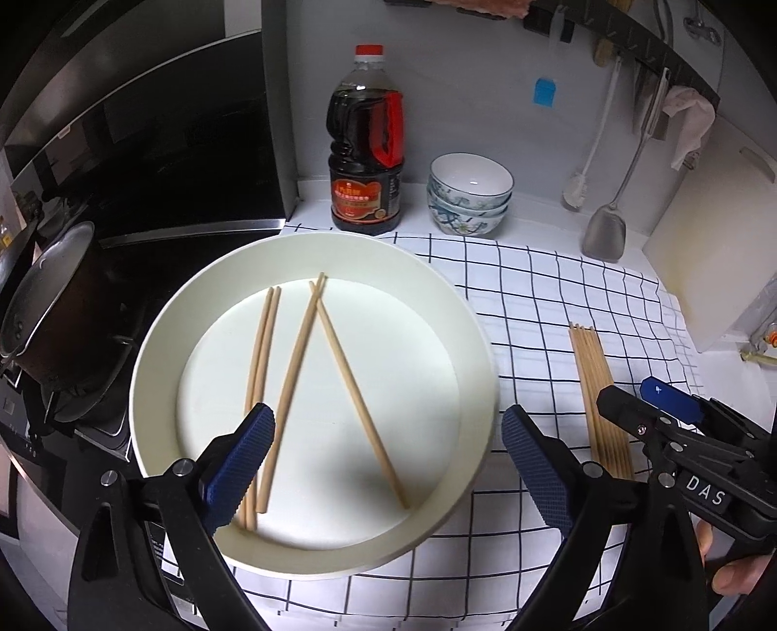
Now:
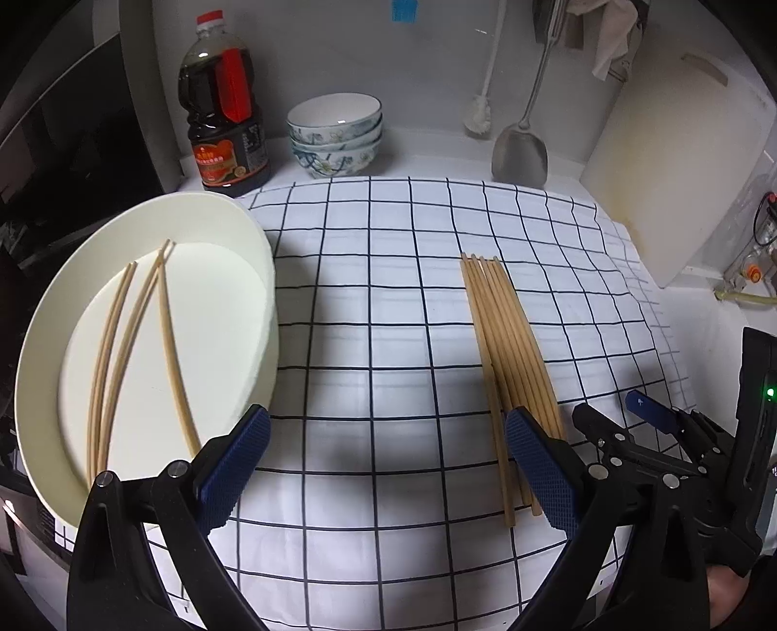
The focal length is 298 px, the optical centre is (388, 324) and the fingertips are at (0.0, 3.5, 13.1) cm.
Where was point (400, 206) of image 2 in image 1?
[523, 274]
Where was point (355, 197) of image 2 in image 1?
[489, 261]
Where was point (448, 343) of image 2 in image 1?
[564, 395]
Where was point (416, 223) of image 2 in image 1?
[535, 291]
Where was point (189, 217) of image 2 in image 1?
[355, 258]
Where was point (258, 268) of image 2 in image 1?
[436, 322]
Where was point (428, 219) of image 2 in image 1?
[543, 288]
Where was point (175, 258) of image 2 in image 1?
[329, 293]
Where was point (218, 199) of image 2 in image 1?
[394, 248]
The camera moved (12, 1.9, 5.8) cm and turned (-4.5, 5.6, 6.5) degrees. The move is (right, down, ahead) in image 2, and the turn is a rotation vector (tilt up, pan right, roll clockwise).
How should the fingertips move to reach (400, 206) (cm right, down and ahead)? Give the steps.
In image 1: (523, 274)
Lens distortion: too large to triangulate
Depth ≈ 31.4 cm
Right of the camera ≈ 1.3 cm
Down from the camera ≈ -13.3 cm
Offset = (right, down, depth) − fingertips = (1.3, -13.3, 31.4) − (0.0, 3.5, 13.1) = (1.3, -16.8, 18.3) cm
Between the fingers? no
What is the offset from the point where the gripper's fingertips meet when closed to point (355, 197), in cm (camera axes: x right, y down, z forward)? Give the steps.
In image 1: (489, 261)
Lens distortion: too large to triangulate
Depth ≈ 31.2 cm
Right of the camera ≈ -3.7 cm
Down from the camera ≈ -14.3 cm
Offset = (right, down, depth) − fingertips = (-3.7, -14.3, 31.2) − (0.0, 3.5, 13.1) = (-3.7, -17.8, 18.1) cm
Between the fingers? no
